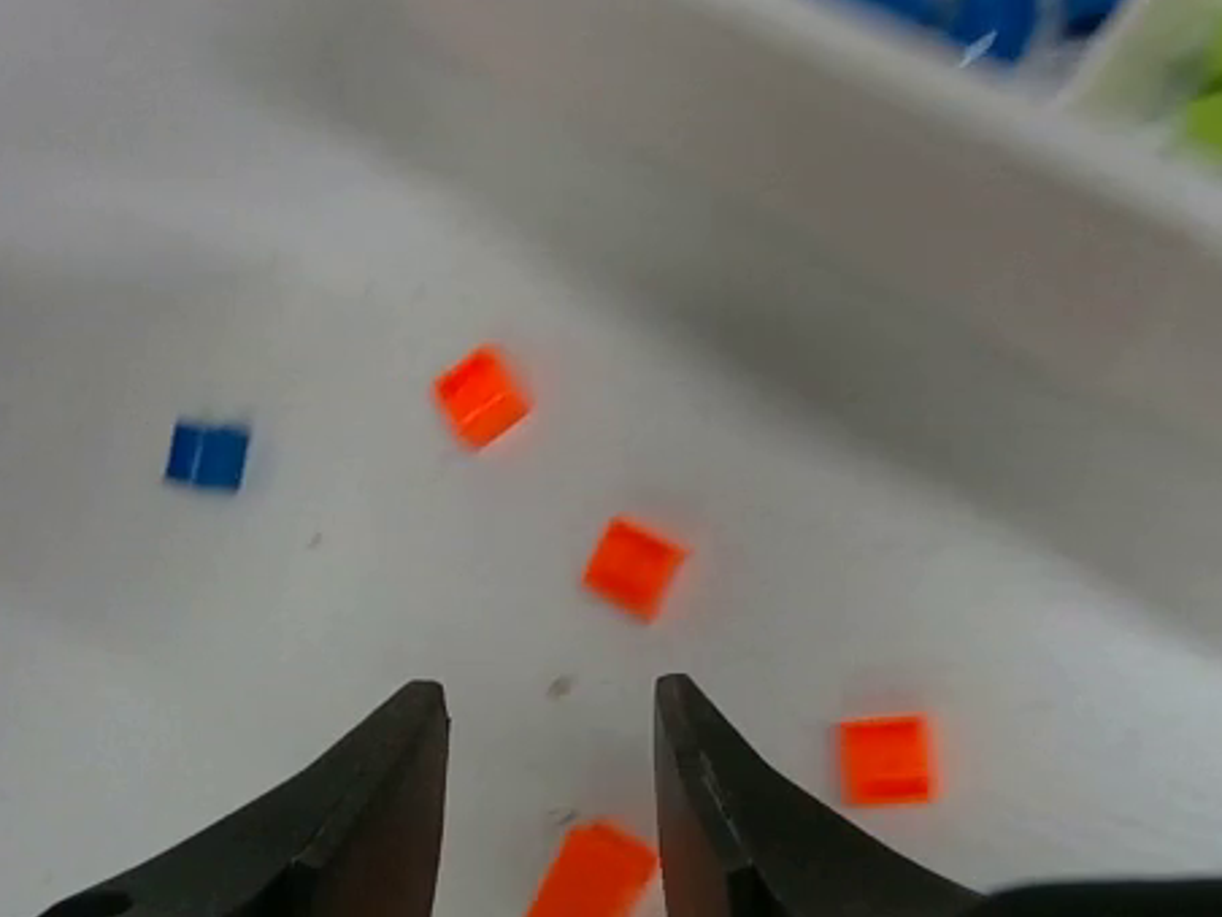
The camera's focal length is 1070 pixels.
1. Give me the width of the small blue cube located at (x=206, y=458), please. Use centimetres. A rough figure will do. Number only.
2
